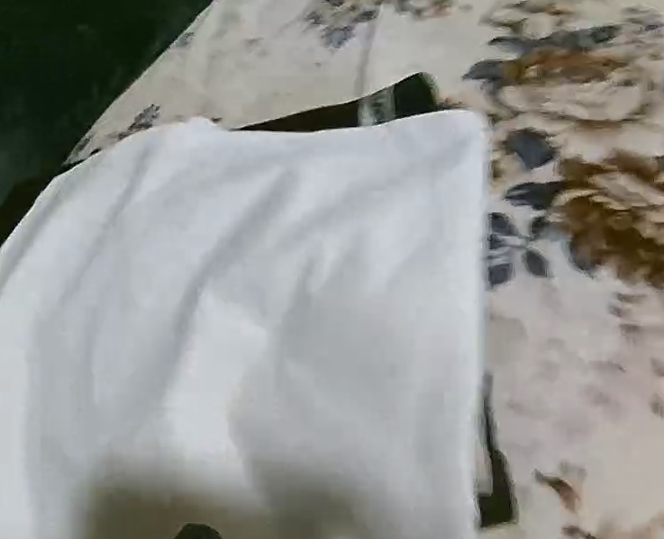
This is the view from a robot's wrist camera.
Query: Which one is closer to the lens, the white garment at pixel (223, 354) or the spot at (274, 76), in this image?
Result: white garment at pixel (223, 354)
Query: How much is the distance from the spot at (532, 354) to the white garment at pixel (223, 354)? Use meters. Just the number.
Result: 0.233
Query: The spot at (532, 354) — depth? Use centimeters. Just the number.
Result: 32.8
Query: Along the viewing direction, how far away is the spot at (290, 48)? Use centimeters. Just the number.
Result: 52.7
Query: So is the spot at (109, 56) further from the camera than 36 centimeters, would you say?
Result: Yes
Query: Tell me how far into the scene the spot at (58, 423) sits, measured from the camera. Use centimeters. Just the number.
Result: 16.3
